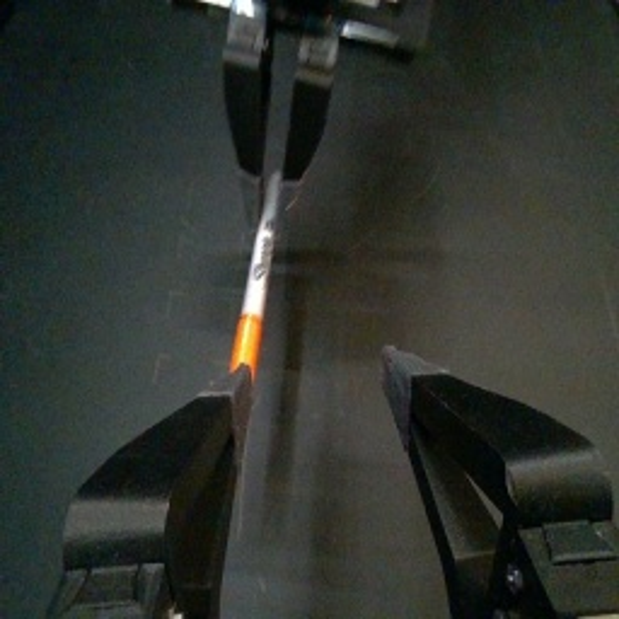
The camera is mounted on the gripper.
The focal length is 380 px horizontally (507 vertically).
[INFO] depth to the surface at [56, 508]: 24.8 cm
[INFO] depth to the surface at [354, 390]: 27.6 cm
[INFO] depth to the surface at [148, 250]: 31.3 cm
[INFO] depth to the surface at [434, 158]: 34.6 cm
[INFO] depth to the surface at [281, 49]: 41.4 cm
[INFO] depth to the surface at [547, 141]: 35.3 cm
